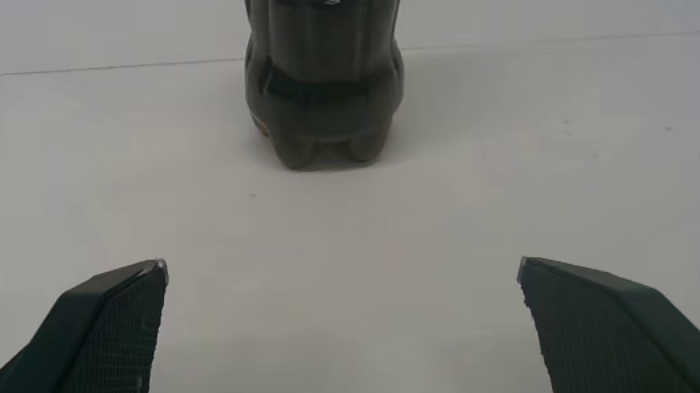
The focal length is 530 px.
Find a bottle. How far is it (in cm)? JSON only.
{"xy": [323, 52], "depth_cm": 17.6}
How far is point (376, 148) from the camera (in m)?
0.208
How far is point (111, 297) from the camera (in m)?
0.077
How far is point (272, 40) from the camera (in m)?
0.178
